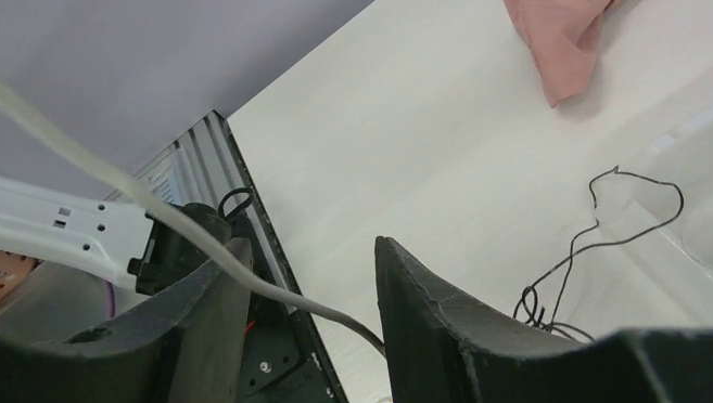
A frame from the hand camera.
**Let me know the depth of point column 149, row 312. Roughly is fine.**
3 inches

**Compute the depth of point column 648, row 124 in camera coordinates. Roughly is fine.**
16 inches

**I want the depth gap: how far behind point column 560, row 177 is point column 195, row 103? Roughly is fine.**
10 inches

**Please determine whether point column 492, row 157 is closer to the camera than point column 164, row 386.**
no

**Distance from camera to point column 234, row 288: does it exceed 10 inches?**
no

